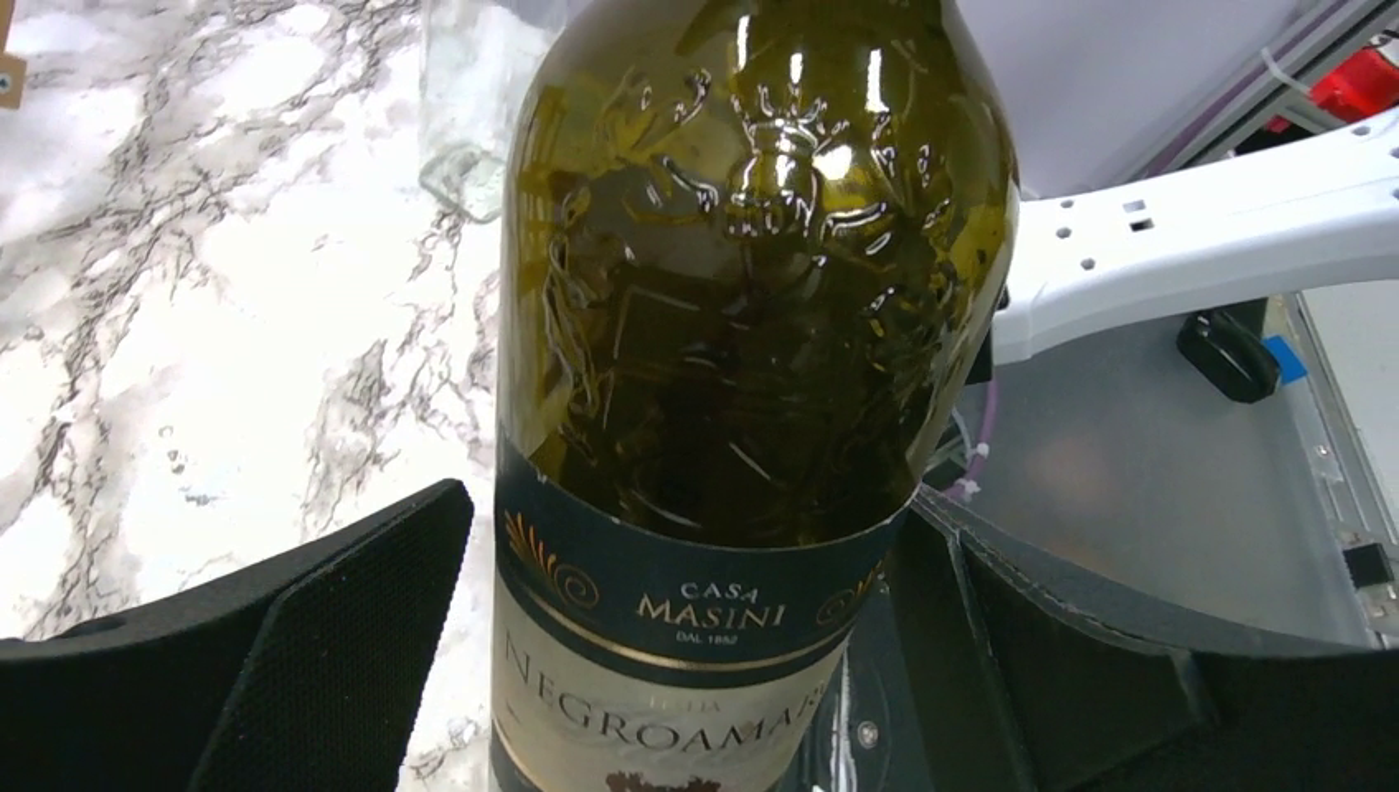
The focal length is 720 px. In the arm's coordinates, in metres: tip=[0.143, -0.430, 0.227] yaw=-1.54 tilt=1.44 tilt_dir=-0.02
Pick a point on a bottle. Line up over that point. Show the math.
Bottle: at (764, 193)
Going straight down, the gripper lands at: (671, 495)
Error right in the picture ≈ -0.016 m (measured in the arm's xy plane; from this camera angle, the point appears right of the landing spot)
Error up in the picture ≈ -0.006 m (measured in the arm's xy plane; from this camera angle, the point appears above the landing spot)
Picture right, in the arm's axes = (cos(yaw), sin(yaw)) = (cos(-1.54), sin(-1.54)) = (0.031, -1.000)
Picture up, in the arm's axes = (-sin(yaw), cos(yaw)) = (1.000, 0.031)
Move = error right × picture right + error up × picture up = -0.016 × (0.031, -1.000) + (-0.006) × (1.000, 0.031) = (-0.006, 0.016) m
New position = tip + move = (0.143, -0.430) + (-0.006, 0.016) = (0.137, -0.414) m
Distance to move = √((-0.006)² + 0.016²) = 0.017 m
Lined up before moving (within 0.02 m)? 0.017 < 0.02, so yes
